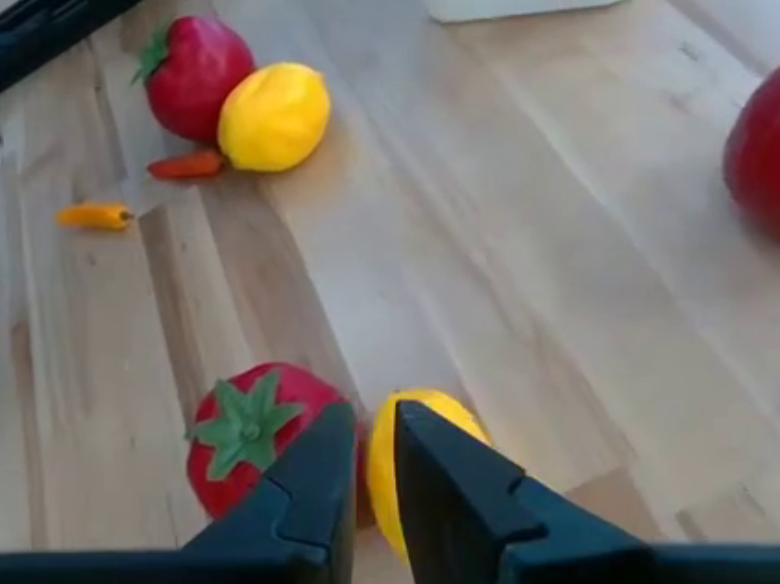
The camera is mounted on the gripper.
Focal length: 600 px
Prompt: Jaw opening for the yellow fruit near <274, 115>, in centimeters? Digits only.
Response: 5.7

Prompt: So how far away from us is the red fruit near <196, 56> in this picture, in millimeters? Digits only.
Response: 326

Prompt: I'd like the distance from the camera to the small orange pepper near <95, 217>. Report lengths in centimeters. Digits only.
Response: 37.6

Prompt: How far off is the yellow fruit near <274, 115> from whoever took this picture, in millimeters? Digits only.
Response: 312

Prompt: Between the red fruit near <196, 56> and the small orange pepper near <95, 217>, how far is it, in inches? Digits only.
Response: 4.7

